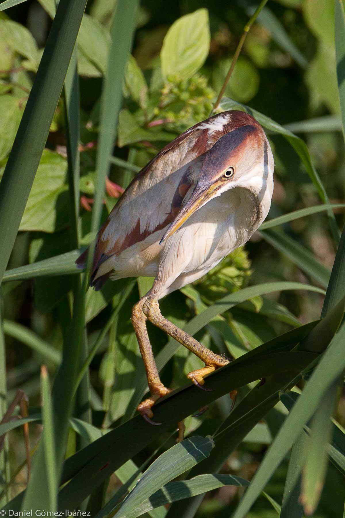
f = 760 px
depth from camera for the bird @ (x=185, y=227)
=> about 36.2cm
